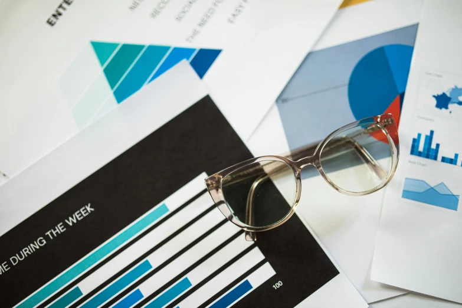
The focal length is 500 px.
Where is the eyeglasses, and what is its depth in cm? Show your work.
Location: (281, 174)
Edge pixels: (218, 206), (398, 140)
Apparent size = sqrt((398 - 218)**2 + (206 - 140)**2) = 192 px
Actual size ~ 13.8 cm
Distance from the camera = focal length * actual size / apparent size = 500 * 13.8 / 192 = 35.9 cm
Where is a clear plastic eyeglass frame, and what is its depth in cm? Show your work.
Location: (310, 160)
Edge pixels: (216, 204), (396, 137)
Apparent size = sqrt((396 - 216)**2 + (204 - 137)**2) = 192 px
Actual size ~ 13.7 cm
Distance from the camera = focal length * actual size / apparent size = 500 * 13.7 / 192 = 35.7 cm
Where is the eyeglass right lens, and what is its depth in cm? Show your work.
Location: (260, 193)
Edge pixels: (225, 201), (295, 184)
Apparent size = sqrt((295 - 225)**2 + (201 - 184)**2) = 72 px
Actual size ~ 5.2 cm
Distance from the camera = focal length * actual size / apparent size = 500 * 5.2 / 72 = 36.1 cm
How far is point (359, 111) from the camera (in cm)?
36.6
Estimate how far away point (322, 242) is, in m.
0.355
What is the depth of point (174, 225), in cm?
35.5
